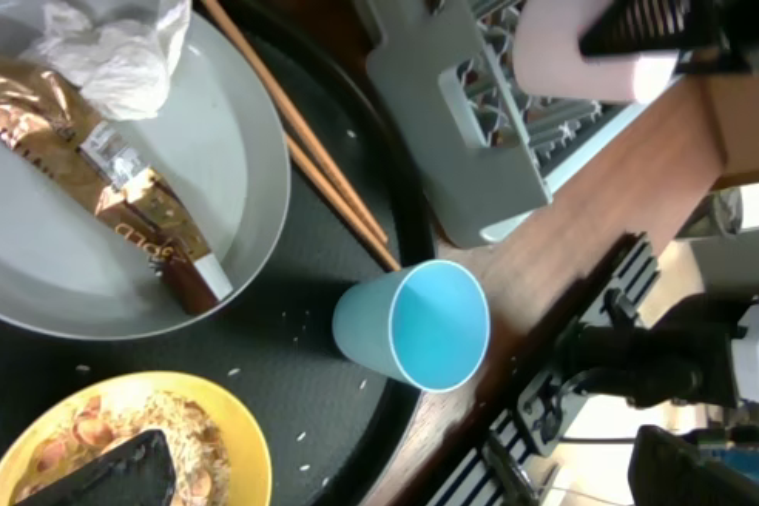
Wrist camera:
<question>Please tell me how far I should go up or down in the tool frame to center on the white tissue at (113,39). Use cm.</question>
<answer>7.1 up</answer>
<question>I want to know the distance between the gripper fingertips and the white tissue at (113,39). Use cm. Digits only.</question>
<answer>25.8</answer>
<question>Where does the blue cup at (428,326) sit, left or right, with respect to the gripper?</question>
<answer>right</answer>
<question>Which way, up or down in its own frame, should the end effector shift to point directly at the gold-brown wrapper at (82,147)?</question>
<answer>up</answer>
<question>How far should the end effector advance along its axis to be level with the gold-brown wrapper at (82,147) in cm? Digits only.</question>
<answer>17.9</answer>
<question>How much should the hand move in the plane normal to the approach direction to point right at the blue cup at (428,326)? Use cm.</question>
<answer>1.6 right, 10.6 down</answer>
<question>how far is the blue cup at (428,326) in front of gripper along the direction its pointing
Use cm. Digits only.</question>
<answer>22.0</answer>
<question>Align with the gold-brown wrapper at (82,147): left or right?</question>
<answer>left</answer>
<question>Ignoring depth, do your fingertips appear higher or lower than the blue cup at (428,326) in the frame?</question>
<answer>lower</answer>
